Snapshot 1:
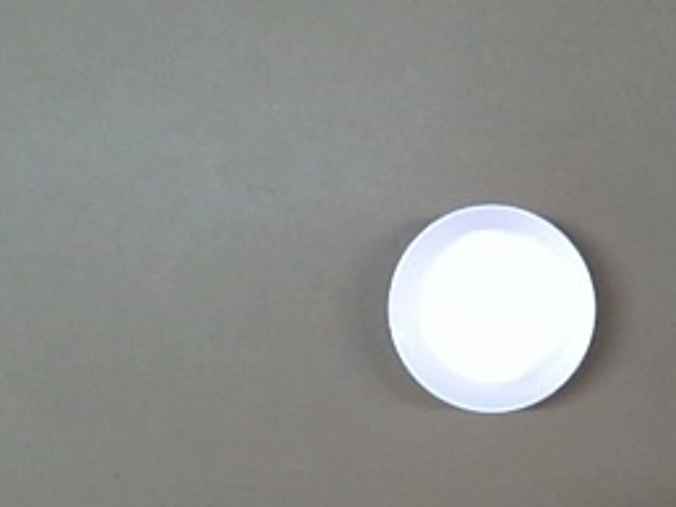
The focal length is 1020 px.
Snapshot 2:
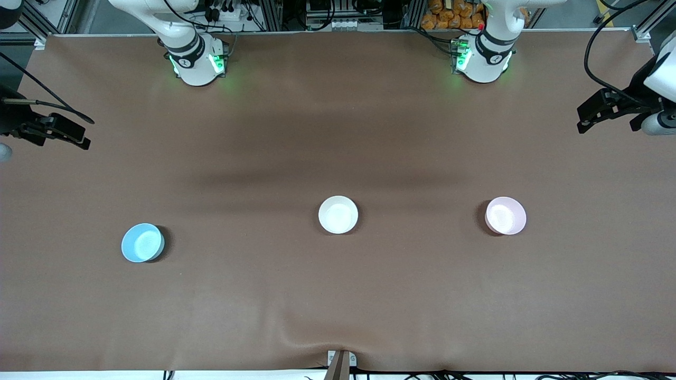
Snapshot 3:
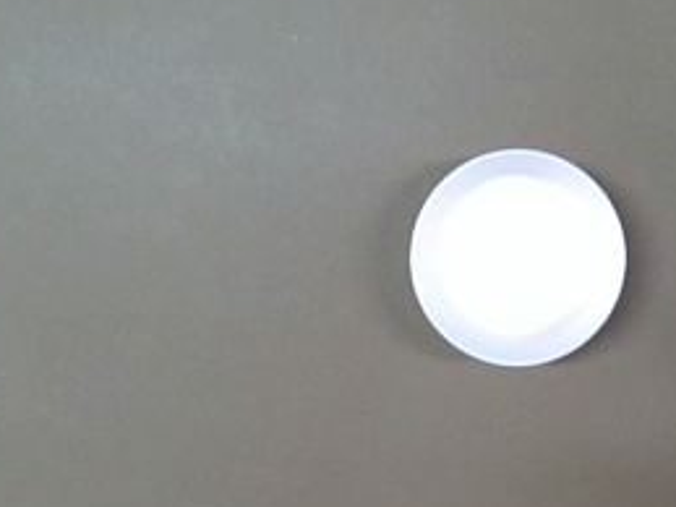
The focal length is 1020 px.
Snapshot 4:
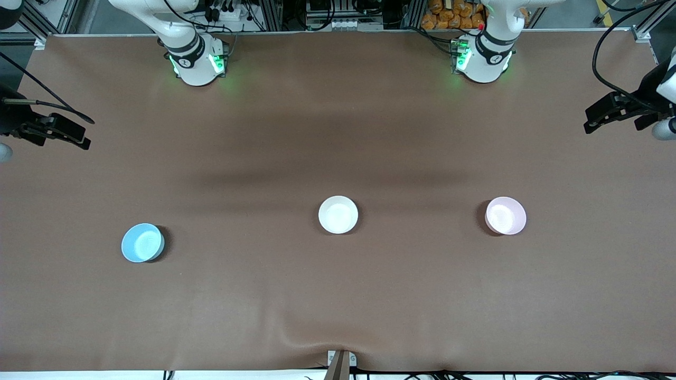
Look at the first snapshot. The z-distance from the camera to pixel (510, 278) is 0.618 m.
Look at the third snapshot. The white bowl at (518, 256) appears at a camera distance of 0.601 m.
